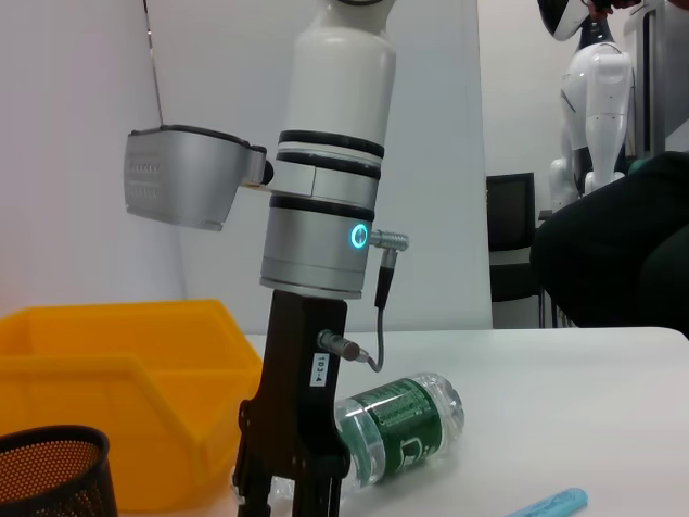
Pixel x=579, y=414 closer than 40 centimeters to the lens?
No
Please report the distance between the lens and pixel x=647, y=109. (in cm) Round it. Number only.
187
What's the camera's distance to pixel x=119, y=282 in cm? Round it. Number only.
73
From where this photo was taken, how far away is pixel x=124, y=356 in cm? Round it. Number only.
42
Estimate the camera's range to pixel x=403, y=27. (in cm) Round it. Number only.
75
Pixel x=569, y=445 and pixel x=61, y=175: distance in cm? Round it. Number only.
51
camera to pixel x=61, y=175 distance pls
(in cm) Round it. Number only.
64
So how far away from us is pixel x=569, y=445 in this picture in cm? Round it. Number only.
50
